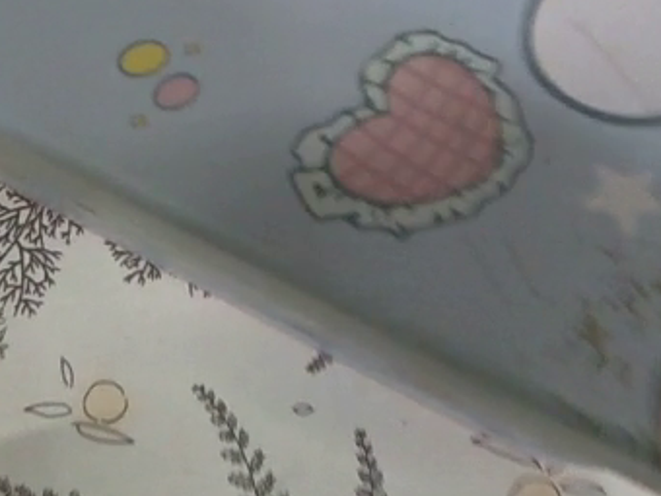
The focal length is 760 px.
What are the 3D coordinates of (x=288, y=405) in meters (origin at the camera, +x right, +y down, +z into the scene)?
(-0.007, 0.027, 0.130)

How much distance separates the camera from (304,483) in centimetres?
12.7

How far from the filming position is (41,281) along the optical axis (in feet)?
0.436

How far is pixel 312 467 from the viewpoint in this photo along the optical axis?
128 mm

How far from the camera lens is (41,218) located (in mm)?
135

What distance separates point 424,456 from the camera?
129mm

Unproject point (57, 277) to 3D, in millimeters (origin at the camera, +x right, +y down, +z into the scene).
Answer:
(-49, 5, 133)

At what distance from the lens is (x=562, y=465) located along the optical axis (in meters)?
0.129

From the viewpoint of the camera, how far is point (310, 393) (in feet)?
0.427

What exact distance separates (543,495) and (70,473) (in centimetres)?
7.8

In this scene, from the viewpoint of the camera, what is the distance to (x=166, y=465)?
0.127m

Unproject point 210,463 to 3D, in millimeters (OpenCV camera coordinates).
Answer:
(-20, 36, 127)

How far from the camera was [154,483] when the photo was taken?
0.414 ft
